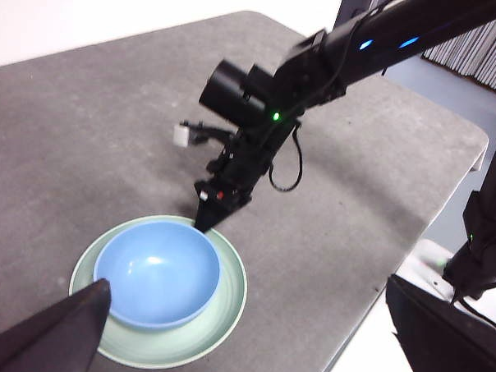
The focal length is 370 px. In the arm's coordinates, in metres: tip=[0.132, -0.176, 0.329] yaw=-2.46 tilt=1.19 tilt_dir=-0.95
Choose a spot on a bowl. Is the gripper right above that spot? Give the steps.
Bowl: at (155, 275)
Going straight down, the gripper lands: below the picture
Error right in the picture: about -0.077 m
Error up in the picture: about 0.209 m
Picture right, in the arm's axes = (cos(yaw), sin(yaw)) = (cos(-2.46), sin(-2.46)) = (-0.777, -0.630)
Picture up, in the arm's axes = (-sin(yaw), cos(yaw)) = (0.630, -0.777)
Move = error right * picture right + error up * picture up = -0.077 * (-0.777, -0.630) + 0.209 * (0.630, -0.777) = (0.191, -0.114) m
Goal = tip + move = (0.132, -0.176) + (0.191, -0.114) = (0.323, -0.290) m
Distance to move = sqrt(0.191^2 + (-0.114)^2) = 0.222 m
Lined up (within 0.02 m)? 0.222 >= 0.02, so no
